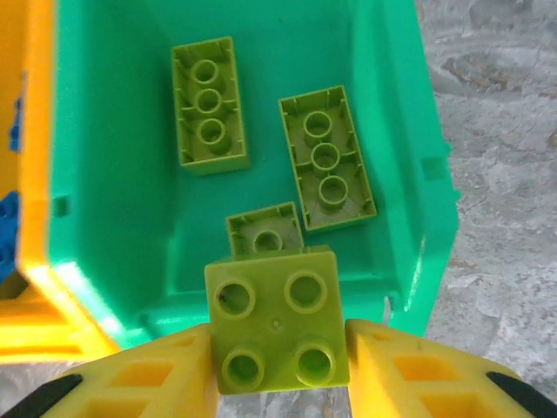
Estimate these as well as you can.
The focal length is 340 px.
1. what's the in-plane offset to the green container at <404, 130> from the tool tip's line
Tell me briefly.
0.036 m right and 0.050 m up, then it's aligned.
2. The yellow-green brick at <274, 322>, left or right of the fingertips, and how much? Reply in plain English.
0.002 m left to line up with the yellow-green brick at <274, 322>.
3. What is the green bin at <409, 173>'s position relative to the fingertips, in the tool frame? Answer in a sentence.
The move is 0.037 m right, 0.039 m up and 0.025 m forward.
4. What advance is still needed to bring the fingertips level with the green container at <404, 130>? Tell me briefly.
0.031 m forward.
5. What's the image-vertical offset of the yellow-green brick at <274, 322> from the gripper's line in the wrist camera? Tell me briefly.
Estimate: 0.013 m up.
